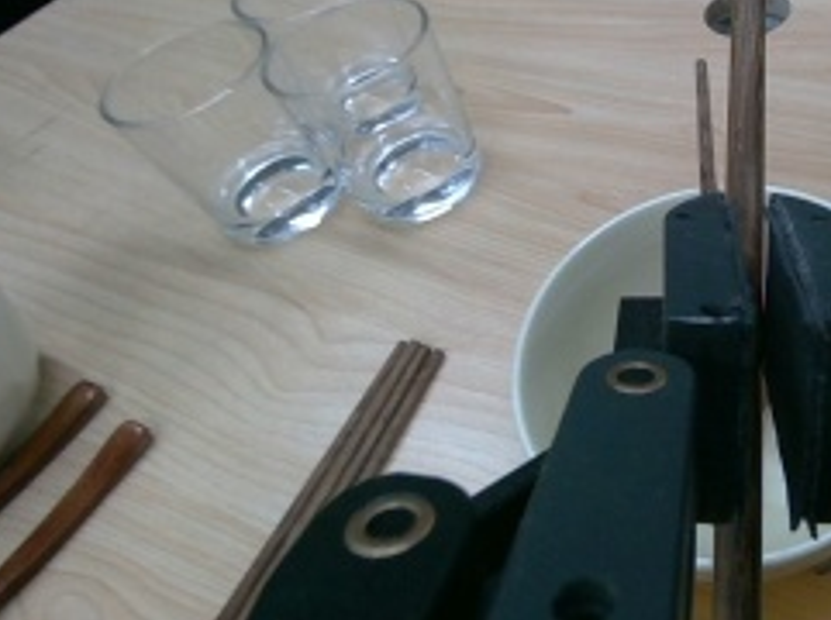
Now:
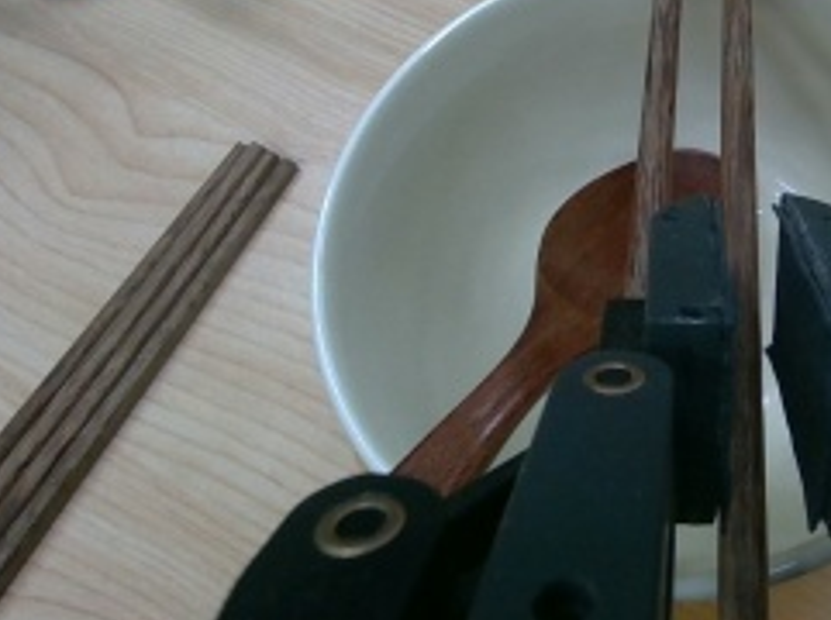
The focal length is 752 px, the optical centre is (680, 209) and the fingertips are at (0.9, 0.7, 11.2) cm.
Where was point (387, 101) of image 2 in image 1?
[543, 297]
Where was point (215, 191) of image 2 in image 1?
[388, 376]
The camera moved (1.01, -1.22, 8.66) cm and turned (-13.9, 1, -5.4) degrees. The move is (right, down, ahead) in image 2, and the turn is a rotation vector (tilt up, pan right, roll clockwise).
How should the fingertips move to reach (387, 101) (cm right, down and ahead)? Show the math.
In image 1: (543, 297)
Lens distortion: small
With the camera's turn undone = (543, 297) rotated by (13.9, -1, 5.4) degrees = (530, 100)
Shift in x = 530 - 387 = 143 px
Pixels from centre = 530 - 680 = -150 px
Depth = (focal length · move right - pixels from centre · move ahead) / shift = (752 · 1.01 - (-150) · 8.66) / 143 = (759.52 - (-1299)) / 143 = 2058.52 / 143 = 14.4 cm
Right of the camera = (x - centre x) · depth / focal length = (387 - 680) · 14.4 / 752 = -5.6 cm
Down from the camera = (y - centre y) · depth / focal length = (101 - 209) · 14.4 / 752 = -2.1 cm
From the fingertips = (right, down, depth) - fingertips = (-5.6, -2.1, 14.4) - (0.9, 0.7, 11.2) = (-6.5, -2.8, 3.2) cm
Would closing now pinch that exact spot? no
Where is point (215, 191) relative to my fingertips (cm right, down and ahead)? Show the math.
In image 1: (388, 376)
Lens distortion: small
With the camera's turn undone = (388, 376) rotated by (13.9, -1, 5.4) degrees = (373, 163)
Shift in x = 373 - 215 = 158 px
Pixels from centre = 373 - 680 = -307 px
Depth = (focal length · move right - pixels from centre · move ahead) / shift = (752 · 1.01 - (-307) · 8.66) / 158 = (759.52 - (-2658.62)) / 158 = 3418.14 / 158 = 21.6 cm
Right of the camera = (x - centre x) · depth / focal length = (215 - 680) · 21.6 / 752 = -13.4 cm
Down from the camera = (y - centre y) · depth / focal length = (191 - 209) · 21.6 / 752 = -0.5 cm
From the fingertips = (right, down, depth) - fingertips = (-13.4, -0.5, 21.6) - (0.9, 0.7, 11.2) = (-14.3, -1.2, 10.4) cm
Would closing now pinch that exact spot? no
